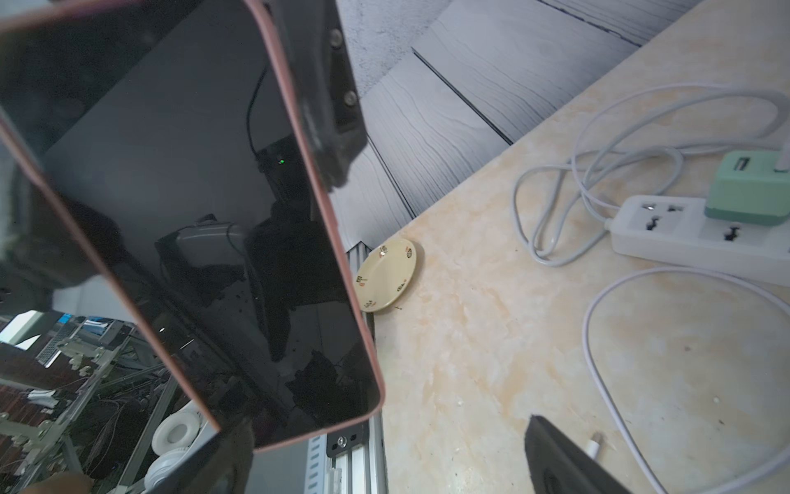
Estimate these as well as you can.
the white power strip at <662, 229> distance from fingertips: 11.6 inches
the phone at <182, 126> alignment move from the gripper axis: left 2.5 inches / up 3.3 inches
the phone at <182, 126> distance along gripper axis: 0.9 inches
